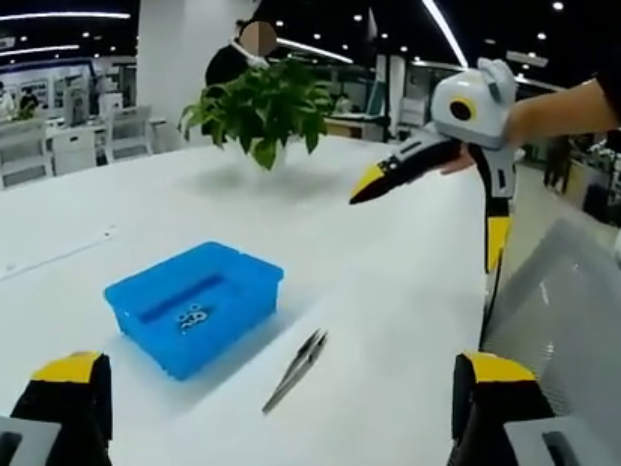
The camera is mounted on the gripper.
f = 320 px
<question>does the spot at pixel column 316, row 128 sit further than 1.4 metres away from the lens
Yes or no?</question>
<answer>no</answer>
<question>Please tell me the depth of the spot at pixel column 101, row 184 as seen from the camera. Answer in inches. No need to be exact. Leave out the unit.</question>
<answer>30</answer>
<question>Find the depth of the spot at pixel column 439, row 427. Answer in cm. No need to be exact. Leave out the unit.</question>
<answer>22</answer>
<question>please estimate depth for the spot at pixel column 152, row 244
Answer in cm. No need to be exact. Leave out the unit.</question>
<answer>48</answer>
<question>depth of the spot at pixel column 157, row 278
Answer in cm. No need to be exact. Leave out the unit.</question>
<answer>33</answer>
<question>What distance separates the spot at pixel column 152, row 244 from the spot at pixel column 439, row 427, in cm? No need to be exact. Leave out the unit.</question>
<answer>48</answer>
